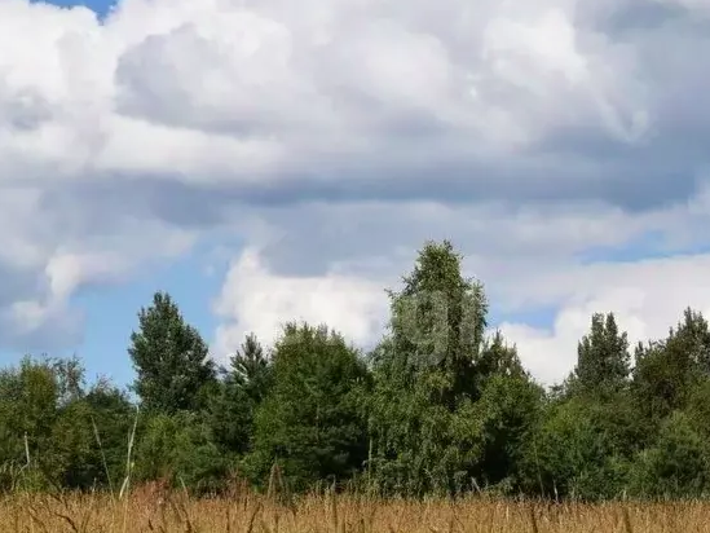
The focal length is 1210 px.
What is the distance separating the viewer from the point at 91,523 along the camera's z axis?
20.9 ft

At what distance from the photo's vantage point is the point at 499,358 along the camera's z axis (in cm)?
5169

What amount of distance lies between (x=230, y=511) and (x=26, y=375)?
6144 cm

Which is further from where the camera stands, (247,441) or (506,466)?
(247,441)

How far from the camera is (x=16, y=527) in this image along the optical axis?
622 centimetres

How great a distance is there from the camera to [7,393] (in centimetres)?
6505

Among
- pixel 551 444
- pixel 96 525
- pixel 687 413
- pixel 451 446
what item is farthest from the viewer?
pixel 687 413

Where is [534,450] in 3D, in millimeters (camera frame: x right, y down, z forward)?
(7771, 7969, 51760)

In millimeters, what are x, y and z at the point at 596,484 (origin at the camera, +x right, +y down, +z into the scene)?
(8559, 7714, 42315)

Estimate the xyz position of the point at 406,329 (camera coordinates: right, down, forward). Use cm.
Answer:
(215, 261, 4992)

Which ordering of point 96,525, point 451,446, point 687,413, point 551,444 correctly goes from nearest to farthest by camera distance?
point 96,525, point 451,446, point 551,444, point 687,413

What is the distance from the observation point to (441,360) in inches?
1943

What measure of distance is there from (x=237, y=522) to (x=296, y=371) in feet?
150

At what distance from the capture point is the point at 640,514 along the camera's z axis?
8591mm

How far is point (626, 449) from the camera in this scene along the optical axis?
76.7 metres

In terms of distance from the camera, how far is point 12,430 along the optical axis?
2010 inches

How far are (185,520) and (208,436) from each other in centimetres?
5519

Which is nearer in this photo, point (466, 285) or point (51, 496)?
point (51, 496)

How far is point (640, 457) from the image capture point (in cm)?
5178

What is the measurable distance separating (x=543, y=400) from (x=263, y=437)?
3173 cm

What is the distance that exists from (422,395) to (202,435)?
56.9 feet

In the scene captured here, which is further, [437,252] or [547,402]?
[547,402]

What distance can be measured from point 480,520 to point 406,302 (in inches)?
1691
